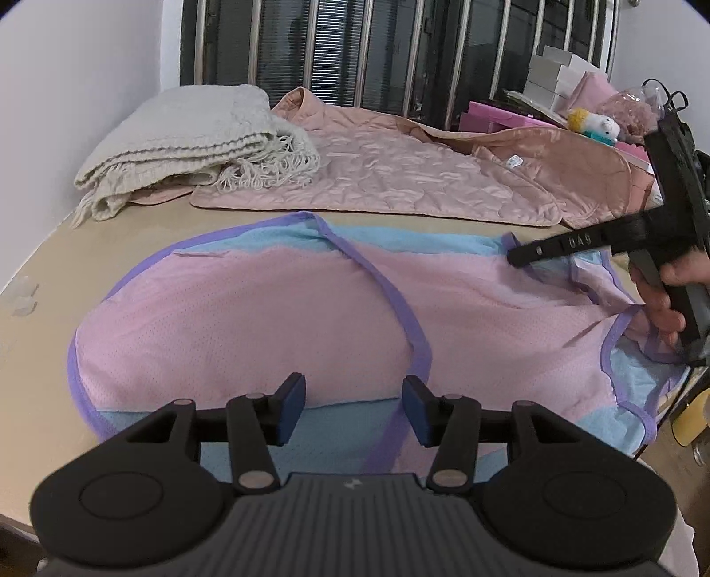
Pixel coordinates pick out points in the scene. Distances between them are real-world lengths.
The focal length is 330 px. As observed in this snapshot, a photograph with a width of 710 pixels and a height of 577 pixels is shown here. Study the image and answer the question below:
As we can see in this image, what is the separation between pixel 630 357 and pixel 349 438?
236mm

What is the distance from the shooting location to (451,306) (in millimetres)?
232

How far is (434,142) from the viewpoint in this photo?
0.704 meters

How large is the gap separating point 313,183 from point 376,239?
0.143 meters

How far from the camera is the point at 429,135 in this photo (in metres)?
0.698

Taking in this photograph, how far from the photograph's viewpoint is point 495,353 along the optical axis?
19.9cm

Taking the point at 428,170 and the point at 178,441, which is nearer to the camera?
the point at 178,441

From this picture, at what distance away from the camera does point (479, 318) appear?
8.82 inches

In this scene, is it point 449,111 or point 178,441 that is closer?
point 178,441

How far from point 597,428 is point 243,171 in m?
0.428

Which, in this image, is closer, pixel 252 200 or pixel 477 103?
pixel 252 200

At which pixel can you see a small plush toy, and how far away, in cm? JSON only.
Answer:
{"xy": [595, 124], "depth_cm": 45.4}

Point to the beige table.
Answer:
(43, 251)

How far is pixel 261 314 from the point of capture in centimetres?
21.0

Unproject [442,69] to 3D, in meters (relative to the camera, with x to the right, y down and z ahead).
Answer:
(0.243, -0.642, 0.736)

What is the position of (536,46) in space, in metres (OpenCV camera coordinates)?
(0.542, -0.757, 0.655)

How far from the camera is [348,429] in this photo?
0.500 feet

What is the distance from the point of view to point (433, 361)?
0.191 metres

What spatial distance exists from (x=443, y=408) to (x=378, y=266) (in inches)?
7.03
